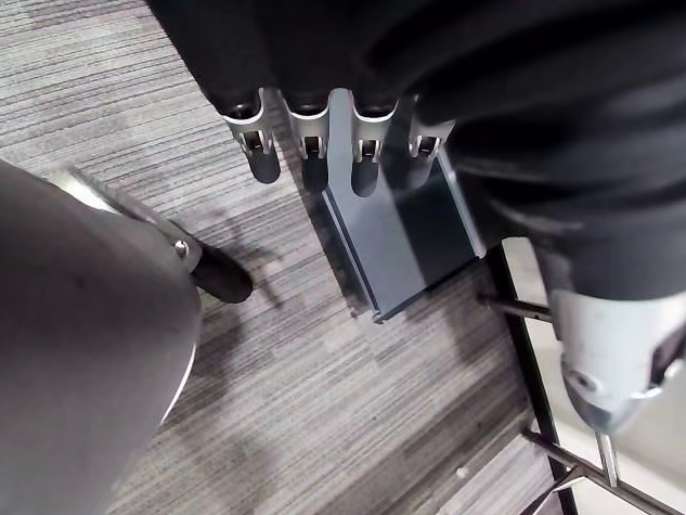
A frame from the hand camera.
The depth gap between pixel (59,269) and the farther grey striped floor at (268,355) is 452 mm.
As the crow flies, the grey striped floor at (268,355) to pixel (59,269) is 483 mm.
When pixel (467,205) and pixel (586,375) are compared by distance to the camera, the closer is pixel (586,375).
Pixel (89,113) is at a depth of 481 mm.
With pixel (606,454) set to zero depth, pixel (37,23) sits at -175 mm.
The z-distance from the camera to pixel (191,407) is 543 mm.
